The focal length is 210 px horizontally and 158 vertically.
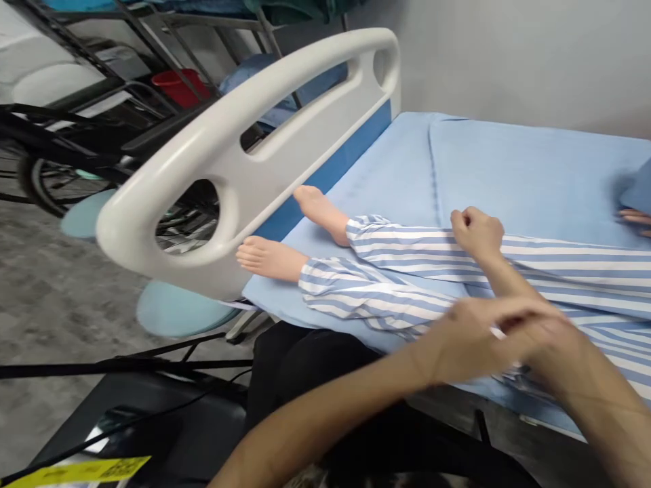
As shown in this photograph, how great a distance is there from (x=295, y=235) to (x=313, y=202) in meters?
0.167

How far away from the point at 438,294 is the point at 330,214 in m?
0.261

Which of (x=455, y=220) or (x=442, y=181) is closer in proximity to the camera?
(x=455, y=220)

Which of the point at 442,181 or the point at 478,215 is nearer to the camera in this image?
the point at 478,215

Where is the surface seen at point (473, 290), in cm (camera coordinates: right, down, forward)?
(28.3, 11.8, 35.3)

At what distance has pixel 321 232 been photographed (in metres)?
0.501

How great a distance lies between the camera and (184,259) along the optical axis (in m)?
0.382

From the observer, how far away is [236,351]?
95.1 cm

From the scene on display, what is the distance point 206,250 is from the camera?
40.0cm

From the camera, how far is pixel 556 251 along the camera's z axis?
266mm

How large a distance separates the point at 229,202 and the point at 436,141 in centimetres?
58.4

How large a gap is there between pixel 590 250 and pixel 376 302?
36.7 centimetres

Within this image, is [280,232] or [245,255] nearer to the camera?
[245,255]

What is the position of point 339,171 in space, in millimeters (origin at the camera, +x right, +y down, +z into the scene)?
(39, -249, 562)

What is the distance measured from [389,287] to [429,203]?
29.6 cm

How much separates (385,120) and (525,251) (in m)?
0.666

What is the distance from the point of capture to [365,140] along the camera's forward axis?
60.8 centimetres

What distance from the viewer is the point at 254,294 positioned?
47.0 centimetres

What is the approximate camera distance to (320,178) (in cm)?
52.0

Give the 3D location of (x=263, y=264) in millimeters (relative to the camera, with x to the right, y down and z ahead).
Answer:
(-87, 40, 347)

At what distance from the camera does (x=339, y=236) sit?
41.2cm
